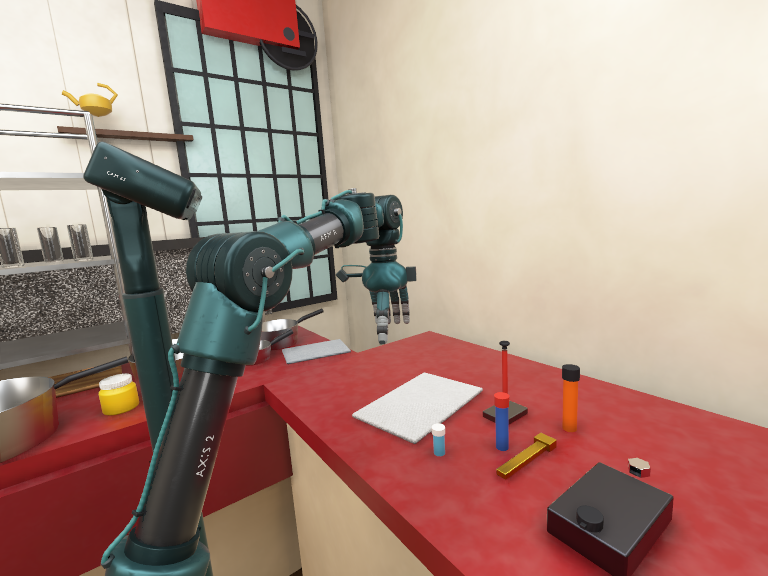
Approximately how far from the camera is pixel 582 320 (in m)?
1.350

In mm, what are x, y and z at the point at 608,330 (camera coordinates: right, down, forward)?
(768, 145, 1282)

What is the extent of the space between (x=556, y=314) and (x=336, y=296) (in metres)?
1.556

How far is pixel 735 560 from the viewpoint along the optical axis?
0.552 metres

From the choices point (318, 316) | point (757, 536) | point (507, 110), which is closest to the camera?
point (757, 536)

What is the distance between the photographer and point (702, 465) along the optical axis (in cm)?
75.3

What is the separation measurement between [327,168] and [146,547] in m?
2.377

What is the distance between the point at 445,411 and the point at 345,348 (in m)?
0.655

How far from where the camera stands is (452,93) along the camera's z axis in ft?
5.445

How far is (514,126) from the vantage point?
1.444 m

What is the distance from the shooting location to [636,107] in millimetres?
1116

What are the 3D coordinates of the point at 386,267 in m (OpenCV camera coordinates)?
(0.005, -0.043, 0.783)

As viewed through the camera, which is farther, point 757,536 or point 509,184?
point 509,184

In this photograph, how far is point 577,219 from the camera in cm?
130.7

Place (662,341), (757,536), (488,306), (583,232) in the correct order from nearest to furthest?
(757,536) → (662,341) → (583,232) → (488,306)

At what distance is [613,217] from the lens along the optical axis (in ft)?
3.982

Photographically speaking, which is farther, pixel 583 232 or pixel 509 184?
pixel 509 184

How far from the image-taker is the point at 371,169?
2.237 m

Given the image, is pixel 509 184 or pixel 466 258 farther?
pixel 466 258

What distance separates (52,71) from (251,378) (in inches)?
66.33

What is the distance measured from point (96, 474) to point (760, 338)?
5.856 ft

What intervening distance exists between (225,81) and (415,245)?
1.394 metres

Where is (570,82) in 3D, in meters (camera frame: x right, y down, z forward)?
(0.624, -0.688, 1.254)
